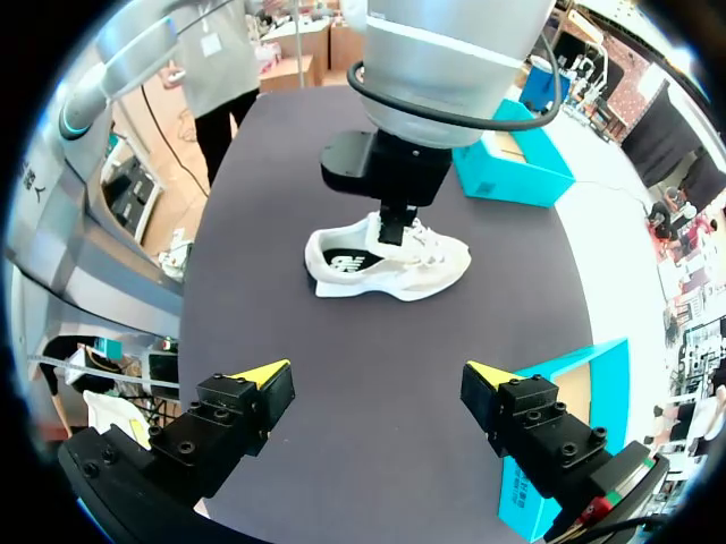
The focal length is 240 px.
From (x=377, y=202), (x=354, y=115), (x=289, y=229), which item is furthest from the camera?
(x=354, y=115)

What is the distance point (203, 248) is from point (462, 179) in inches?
24.91

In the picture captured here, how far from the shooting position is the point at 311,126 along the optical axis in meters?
0.578

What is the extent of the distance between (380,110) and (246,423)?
173 mm

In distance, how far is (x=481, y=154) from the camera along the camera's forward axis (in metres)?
0.425

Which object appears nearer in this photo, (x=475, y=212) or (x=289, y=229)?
(x=289, y=229)

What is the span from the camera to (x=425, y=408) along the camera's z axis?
1.197 ft

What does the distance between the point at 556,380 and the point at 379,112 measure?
57.9 centimetres

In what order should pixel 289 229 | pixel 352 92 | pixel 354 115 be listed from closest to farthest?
pixel 289 229 < pixel 354 115 < pixel 352 92

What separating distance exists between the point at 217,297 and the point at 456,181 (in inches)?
23.73

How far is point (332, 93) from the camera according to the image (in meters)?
0.660

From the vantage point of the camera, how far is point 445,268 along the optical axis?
1.285ft

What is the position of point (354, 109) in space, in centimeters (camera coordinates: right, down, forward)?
(-7.7, -54.2, 62.2)

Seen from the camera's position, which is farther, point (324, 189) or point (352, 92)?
point (352, 92)

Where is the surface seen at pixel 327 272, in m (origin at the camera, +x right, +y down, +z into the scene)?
(-0.074, -0.009, 0.340)

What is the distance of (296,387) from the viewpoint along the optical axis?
360mm

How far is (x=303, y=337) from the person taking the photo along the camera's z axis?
1.281 feet

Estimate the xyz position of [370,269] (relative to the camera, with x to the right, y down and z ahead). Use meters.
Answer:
(-0.012, -0.014, 0.338)

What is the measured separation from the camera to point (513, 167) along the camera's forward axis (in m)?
0.414

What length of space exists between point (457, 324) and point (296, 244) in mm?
344

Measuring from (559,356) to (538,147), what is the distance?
604 millimetres

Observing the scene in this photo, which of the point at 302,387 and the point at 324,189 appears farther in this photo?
the point at 324,189

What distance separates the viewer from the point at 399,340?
403 mm
